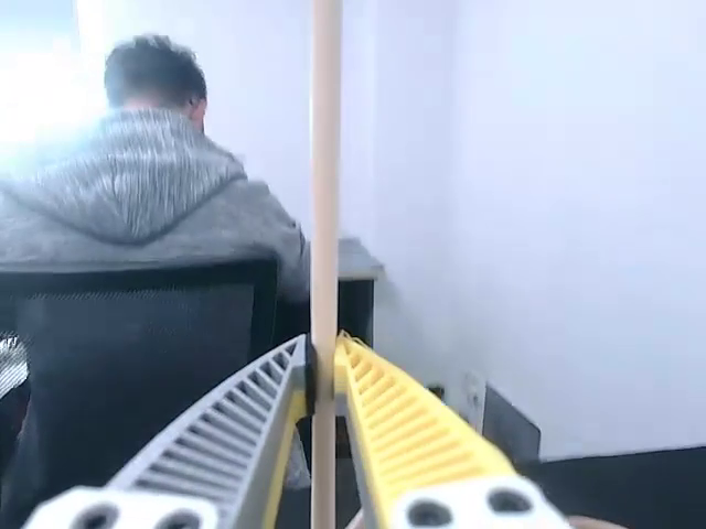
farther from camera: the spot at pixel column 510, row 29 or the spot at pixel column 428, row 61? the spot at pixel column 428, row 61
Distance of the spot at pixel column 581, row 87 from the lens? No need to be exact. about 1.0 m
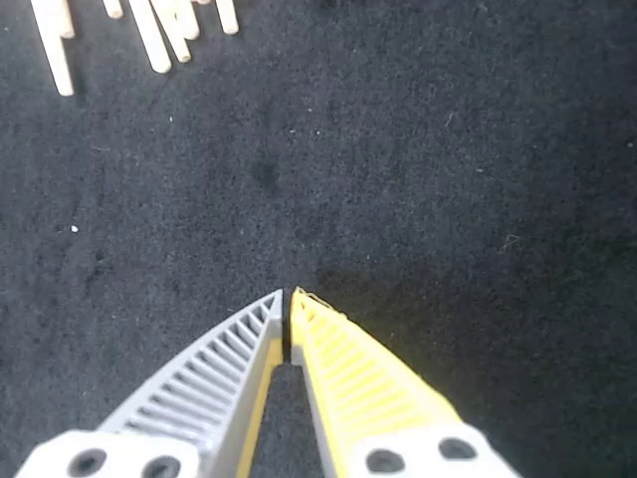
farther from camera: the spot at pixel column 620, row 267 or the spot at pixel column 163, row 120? the spot at pixel column 163, row 120
